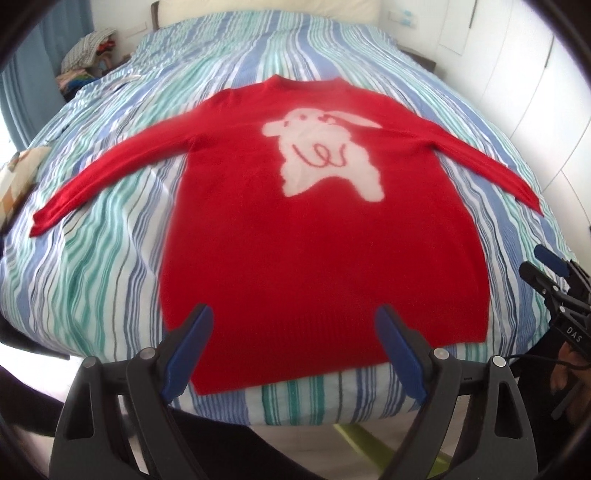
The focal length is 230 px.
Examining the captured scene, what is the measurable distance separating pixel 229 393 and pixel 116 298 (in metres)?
0.128

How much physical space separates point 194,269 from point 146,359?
12.0cm

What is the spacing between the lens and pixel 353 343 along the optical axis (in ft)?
0.514

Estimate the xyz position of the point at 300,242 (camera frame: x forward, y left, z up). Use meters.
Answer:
(0.196, -0.006, 0.002)

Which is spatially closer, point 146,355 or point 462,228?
point 146,355

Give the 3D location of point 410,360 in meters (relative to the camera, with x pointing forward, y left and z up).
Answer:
(0.068, -0.043, -0.043)

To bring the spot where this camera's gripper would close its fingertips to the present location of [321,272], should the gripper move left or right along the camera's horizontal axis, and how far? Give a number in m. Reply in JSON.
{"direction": "right", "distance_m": 0.023}

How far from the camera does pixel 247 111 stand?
1.021 feet

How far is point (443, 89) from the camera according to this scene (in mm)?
489

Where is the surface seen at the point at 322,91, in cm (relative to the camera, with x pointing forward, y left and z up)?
(36.3, -5.5, 29.5)

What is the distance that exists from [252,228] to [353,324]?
0.118m

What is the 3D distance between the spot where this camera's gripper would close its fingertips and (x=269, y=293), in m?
0.045

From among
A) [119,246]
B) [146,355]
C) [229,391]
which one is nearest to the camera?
[146,355]

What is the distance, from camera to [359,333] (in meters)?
0.160

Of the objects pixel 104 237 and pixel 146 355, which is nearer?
pixel 146 355

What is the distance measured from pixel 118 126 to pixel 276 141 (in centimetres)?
34.5

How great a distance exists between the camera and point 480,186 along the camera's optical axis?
0.266 metres

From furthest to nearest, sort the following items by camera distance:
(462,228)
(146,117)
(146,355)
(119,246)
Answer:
(146,117) > (462,228) > (119,246) > (146,355)

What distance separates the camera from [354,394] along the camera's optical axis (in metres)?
0.143

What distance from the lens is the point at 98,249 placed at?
0.178m

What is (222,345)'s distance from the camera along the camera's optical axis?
0.149 meters

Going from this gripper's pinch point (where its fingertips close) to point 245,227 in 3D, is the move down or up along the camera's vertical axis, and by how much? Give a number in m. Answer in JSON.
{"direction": "up", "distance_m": 0.050}

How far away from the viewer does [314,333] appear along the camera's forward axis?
0.158 m

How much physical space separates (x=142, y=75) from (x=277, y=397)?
38.45 inches

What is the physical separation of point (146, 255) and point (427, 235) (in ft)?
0.897

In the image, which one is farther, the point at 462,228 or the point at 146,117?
the point at 146,117

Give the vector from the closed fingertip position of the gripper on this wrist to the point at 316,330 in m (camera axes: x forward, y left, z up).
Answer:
(0.029, -0.017, -0.028)
